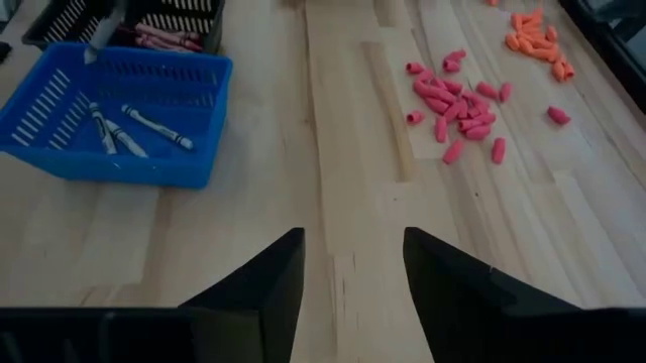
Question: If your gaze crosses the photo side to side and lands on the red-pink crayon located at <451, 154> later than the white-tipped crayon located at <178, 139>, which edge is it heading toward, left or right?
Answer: right

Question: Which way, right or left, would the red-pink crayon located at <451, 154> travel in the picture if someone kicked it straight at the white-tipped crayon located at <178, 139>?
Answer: left

